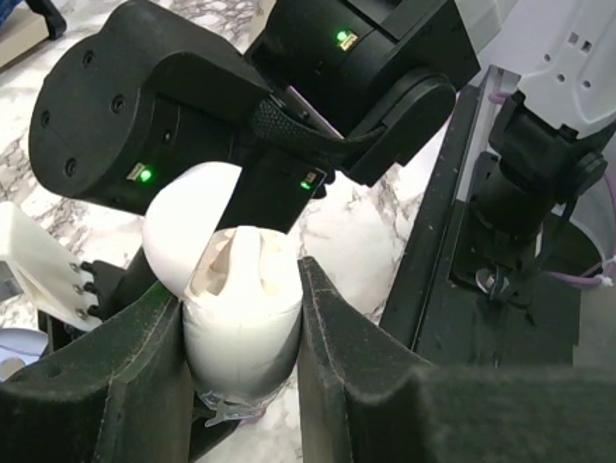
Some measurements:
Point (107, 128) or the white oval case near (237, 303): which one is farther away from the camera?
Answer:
My answer is point (107, 128).
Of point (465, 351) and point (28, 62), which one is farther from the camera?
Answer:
Point (28, 62).
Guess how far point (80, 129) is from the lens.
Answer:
Close to 17.4 cm.
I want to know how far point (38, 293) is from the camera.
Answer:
Somewhere near 21.8 cm.
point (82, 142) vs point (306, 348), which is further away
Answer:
Point (82, 142) lies farther out.
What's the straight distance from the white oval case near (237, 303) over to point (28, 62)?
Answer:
approx 56.2 cm
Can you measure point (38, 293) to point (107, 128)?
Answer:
That's roughly 9.0 cm.
